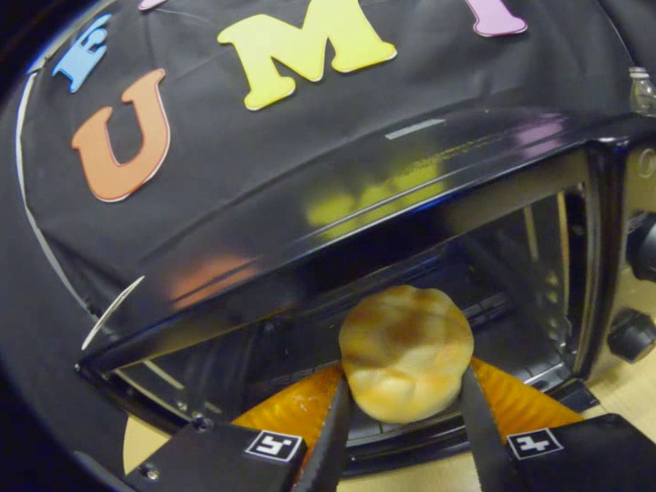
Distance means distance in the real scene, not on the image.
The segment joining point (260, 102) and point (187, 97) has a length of 7.5 inches.
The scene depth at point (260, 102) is 21.8 inches.
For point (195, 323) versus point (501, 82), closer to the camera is point (195, 323).
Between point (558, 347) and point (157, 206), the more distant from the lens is point (157, 206).
